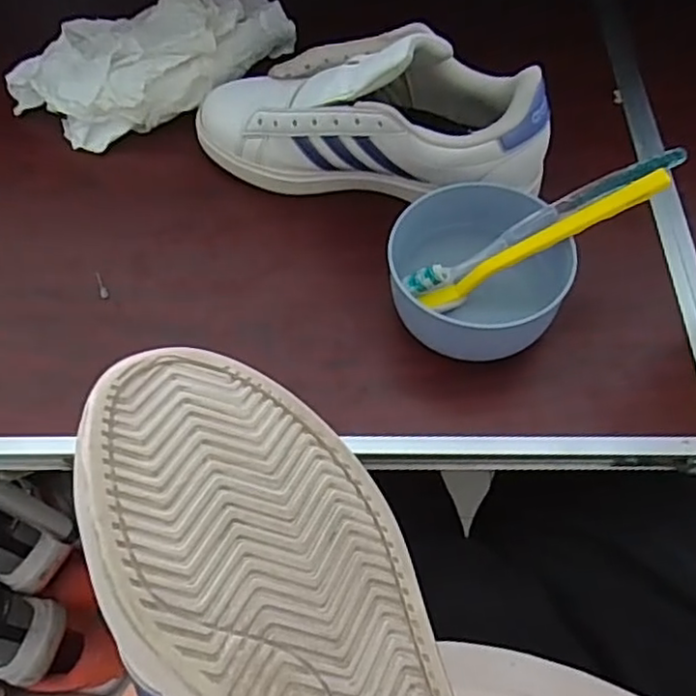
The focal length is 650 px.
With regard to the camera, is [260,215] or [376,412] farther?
[260,215]

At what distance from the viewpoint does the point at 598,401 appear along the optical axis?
397mm

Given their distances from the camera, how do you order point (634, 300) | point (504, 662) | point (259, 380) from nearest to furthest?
point (259, 380) < point (504, 662) < point (634, 300)

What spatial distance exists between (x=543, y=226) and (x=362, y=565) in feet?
0.835

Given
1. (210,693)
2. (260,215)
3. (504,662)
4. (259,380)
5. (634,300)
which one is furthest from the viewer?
(260,215)

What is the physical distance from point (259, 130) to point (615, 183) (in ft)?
0.776

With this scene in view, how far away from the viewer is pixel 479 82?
440mm

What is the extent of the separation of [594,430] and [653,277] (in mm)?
127

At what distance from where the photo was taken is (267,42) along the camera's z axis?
534mm

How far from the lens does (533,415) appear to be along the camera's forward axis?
1.288 feet

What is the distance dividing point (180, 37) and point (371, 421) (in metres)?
0.342

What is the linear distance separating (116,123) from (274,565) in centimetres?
40.9

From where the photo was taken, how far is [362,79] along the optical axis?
40.5cm

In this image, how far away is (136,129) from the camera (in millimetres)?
514

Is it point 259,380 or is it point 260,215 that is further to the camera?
point 260,215

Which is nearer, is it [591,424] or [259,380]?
[259,380]

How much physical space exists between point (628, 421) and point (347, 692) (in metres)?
0.259

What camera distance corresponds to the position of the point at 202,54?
1.665 ft

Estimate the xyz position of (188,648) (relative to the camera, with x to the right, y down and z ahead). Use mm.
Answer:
(-48, 90, 195)

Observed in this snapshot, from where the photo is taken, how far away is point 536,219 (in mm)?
401

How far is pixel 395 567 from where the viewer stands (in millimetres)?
235

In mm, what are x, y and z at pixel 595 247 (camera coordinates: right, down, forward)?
(171, -69, 451)

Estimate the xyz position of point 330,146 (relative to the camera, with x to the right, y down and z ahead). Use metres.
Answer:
(-0.012, -0.136, 0.441)
